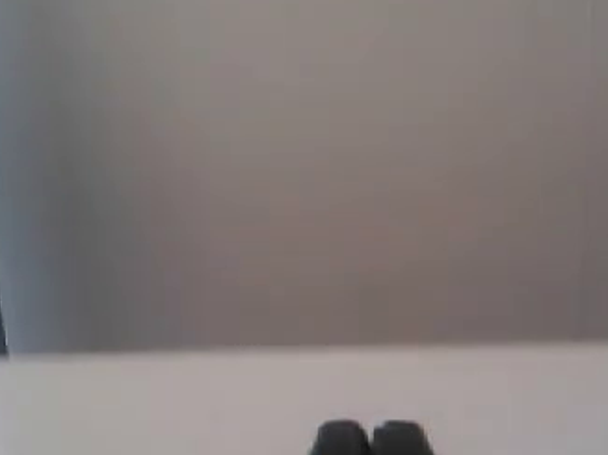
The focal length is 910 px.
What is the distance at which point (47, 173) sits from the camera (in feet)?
3.835

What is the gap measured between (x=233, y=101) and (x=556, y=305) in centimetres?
48.2

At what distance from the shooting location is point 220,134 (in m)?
1.136

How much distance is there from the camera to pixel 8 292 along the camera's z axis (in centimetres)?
122.0

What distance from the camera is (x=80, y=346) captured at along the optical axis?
1233 mm

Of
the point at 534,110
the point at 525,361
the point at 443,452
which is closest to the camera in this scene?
the point at 443,452

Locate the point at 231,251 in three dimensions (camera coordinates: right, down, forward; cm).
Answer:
(-9.3, 3.1, 117.7)

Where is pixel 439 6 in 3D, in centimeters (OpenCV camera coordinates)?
(15.9, -25.9, 107.2)

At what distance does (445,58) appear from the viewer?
1086mm

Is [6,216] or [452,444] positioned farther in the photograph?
[6,216]

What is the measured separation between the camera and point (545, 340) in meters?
1.168

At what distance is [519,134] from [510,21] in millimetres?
134

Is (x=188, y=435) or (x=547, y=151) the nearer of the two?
(x=188, y=435)

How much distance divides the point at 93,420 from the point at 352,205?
0.561 metres

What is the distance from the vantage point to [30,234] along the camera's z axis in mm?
1194

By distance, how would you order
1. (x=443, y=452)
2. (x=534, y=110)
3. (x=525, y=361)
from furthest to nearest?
1. (x=534, y=110)
2. (x=525, y=361)
3. (x=443, y=452)

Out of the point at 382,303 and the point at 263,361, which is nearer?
the point at 263,361

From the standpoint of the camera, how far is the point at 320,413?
25.16 inches

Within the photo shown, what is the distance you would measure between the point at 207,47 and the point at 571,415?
672mm

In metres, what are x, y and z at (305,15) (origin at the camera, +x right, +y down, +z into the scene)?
(0.003, -0.250, 1.089)

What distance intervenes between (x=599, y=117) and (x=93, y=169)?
62.3 centimetres

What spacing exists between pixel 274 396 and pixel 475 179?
539mm

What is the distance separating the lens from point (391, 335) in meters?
1.187
